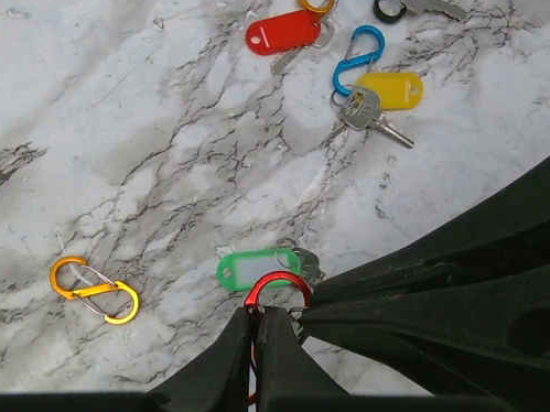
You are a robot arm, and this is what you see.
Keeping the orange clip where it is, which way must the red-tag key be moved to reach it, right or left? left
Considering only the image's vertical axis, to reach the red-tag key, which way does the orange clip need to move? up
Can you confirm whether the red-tag key is narrower than 1 cm? no
